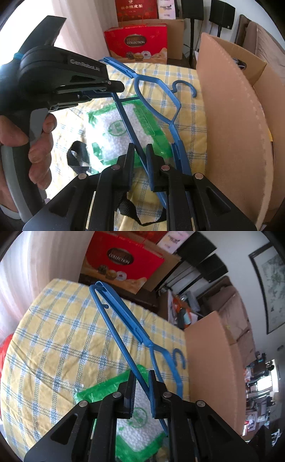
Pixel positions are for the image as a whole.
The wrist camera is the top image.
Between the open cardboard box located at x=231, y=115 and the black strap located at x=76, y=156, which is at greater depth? The black strap is the more distant one.
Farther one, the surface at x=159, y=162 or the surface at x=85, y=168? The surface at x=85, y=168, I'd say.
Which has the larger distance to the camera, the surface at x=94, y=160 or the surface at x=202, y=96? That's the surface at x=202, y=96.
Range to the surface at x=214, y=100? It's about 143 mm away.
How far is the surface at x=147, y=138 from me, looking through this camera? 151 mm.
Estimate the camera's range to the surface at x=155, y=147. I'd estimate 142 mm.
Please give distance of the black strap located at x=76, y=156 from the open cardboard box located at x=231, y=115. Looks like 227 mm.
